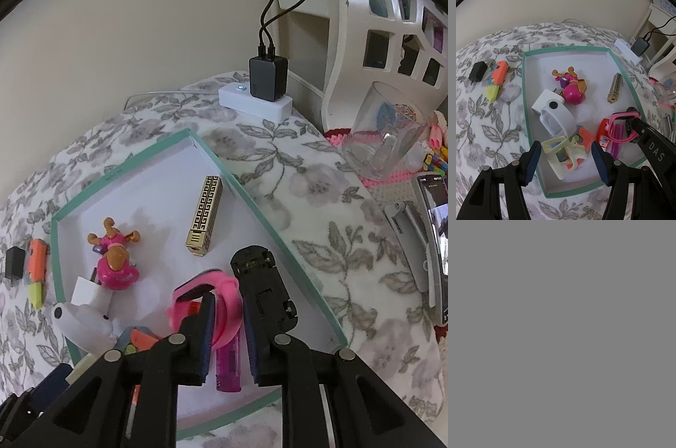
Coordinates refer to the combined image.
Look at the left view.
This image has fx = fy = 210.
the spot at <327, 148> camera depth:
247 millimeters
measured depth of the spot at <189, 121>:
307 millimeters
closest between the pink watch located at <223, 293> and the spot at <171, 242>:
the pink watch located at <223, 293>
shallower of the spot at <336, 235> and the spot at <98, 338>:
the spot at <98, 338>
